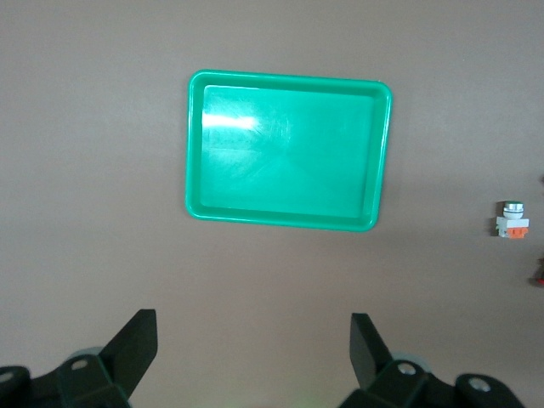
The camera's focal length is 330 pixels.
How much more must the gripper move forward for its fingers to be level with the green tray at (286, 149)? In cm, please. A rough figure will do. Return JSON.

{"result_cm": 43}

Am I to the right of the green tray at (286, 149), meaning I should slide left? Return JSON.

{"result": false}

